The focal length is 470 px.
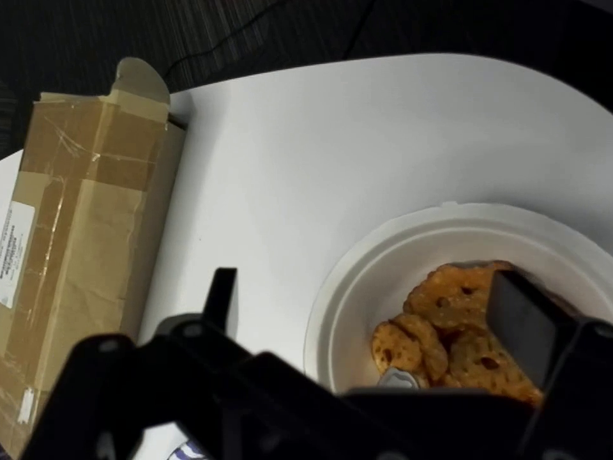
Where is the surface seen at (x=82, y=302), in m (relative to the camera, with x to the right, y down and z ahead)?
(-0.147, 0.047, 0.296)

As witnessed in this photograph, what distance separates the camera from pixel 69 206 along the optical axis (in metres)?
0.302

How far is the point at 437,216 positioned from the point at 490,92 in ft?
0.320

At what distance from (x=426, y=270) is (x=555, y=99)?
11.8 cm

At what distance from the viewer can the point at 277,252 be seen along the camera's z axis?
0.323 metres

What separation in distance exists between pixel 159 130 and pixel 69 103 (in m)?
0.078

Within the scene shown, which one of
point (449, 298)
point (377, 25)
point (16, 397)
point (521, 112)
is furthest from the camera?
point (377, 25)

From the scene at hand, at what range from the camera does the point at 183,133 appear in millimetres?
364

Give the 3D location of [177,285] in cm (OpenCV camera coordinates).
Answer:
(-9.9, 4.2, 35.2)

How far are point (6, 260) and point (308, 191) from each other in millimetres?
243

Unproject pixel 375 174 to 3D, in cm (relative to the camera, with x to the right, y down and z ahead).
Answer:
(4.3, -3.5, 30.2)

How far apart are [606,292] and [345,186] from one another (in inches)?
6.06

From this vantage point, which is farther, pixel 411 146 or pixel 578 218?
pixel 411 146

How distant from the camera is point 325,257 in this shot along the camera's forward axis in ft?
1.012

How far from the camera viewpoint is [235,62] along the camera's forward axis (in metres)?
1.370

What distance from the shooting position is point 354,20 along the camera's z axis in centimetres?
124.3

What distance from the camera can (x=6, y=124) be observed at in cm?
174.2

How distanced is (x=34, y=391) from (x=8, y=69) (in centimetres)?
194.1

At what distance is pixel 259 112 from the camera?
0.340 metres

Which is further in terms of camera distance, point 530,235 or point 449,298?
point 449,298

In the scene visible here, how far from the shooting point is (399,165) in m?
0.297

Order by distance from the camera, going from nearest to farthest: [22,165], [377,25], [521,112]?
[521,112]
[22,165]
[377,25]
